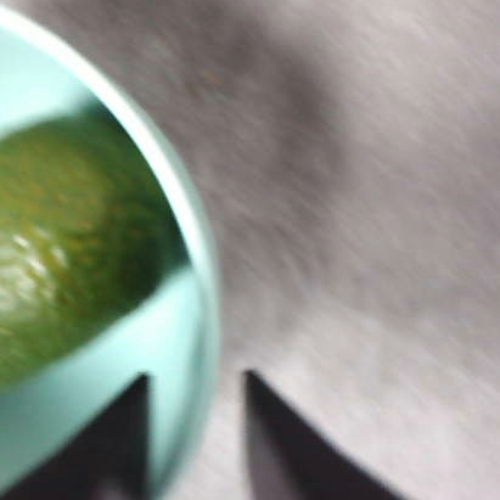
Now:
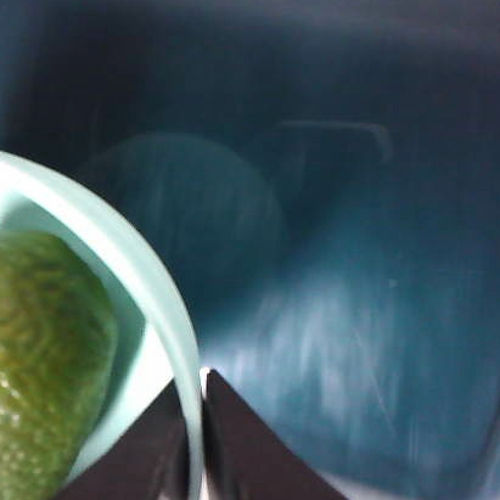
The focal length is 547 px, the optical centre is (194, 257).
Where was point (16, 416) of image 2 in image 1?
moved
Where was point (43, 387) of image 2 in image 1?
moved
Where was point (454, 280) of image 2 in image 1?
out of view
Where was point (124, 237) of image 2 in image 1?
moved
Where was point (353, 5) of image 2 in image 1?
out of view
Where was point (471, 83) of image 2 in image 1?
out of view
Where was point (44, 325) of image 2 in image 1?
moved
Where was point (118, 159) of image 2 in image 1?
out of view
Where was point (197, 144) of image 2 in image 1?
out of view
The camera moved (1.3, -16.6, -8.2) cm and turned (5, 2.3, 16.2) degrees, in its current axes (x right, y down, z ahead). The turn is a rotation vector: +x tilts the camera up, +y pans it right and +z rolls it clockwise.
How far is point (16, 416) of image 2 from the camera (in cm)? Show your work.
In image 1: it moved, so can't triangulate
Depth by eye ≈ 11.5 cm
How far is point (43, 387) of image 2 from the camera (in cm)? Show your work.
In image 1: it moved, so can't triangulate
Depth by eye ≈ 11.8 cm
